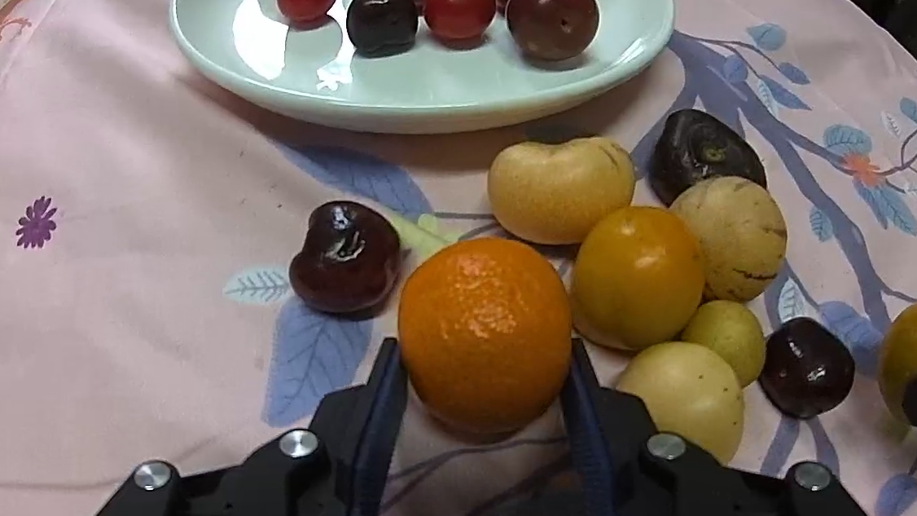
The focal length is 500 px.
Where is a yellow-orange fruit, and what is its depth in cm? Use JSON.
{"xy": [638, 276], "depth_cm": 11.8}
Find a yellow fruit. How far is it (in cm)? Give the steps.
Position in the image: (559, 189)
Edges: (488, 198), (634, 187)
Size in the image = sqrt((634 - 488)^2 + (198 - 187)^2) = 146 px
Real size: about 4.4 cm
Distance from the camera = focal length * real size / size in the image = 500 * 4.4 / 146 = 15.1 cm
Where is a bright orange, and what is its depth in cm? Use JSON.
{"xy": [485, 332], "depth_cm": 10.0}
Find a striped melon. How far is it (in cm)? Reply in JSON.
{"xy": [729, 240], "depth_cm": 13.0}
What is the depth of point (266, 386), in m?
0.126
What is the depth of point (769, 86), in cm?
24.0
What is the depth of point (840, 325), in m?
0.153
